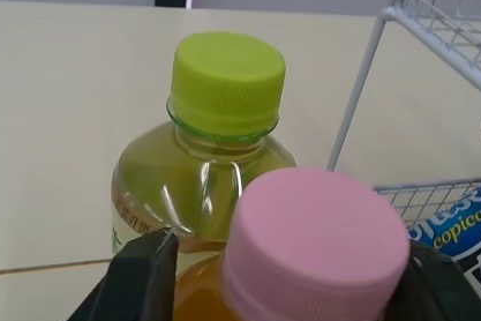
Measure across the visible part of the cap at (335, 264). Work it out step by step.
Real span: about 2.8 cm
Edges: (230, 237), (398, 280)
Span in the image = sqrt((398 - 230)^2 + (280 - 237)^2) = 173 px
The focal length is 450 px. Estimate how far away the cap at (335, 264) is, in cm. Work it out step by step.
Distance = focal length * real span / span in the image = 450 * 2.8 / 173 = 7.3 cm
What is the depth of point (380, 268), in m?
0.070
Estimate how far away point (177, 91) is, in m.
0.118
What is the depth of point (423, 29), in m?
0.169
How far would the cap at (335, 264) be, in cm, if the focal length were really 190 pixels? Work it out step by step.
Distance = focal length * real span / span in the image = 190 * 2.8 / 173 = 3.1 cm
